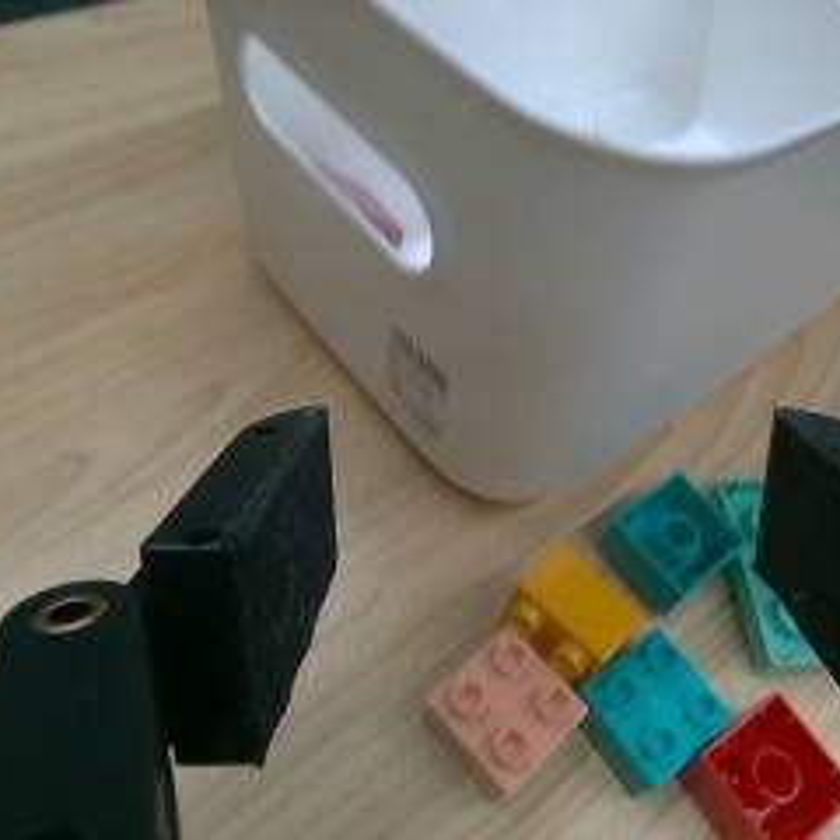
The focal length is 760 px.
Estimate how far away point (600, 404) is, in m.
0.201
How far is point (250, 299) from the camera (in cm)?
28.8
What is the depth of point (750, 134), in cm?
36.8
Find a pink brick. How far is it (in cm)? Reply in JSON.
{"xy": [509, 712], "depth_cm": 20.0}
